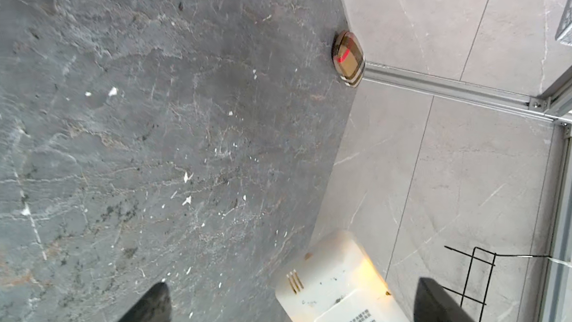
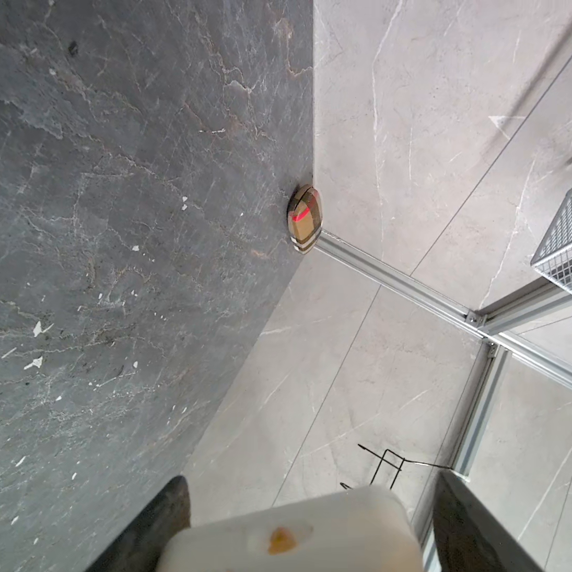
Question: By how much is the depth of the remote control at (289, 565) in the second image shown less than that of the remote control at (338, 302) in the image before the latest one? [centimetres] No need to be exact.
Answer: 11 cm

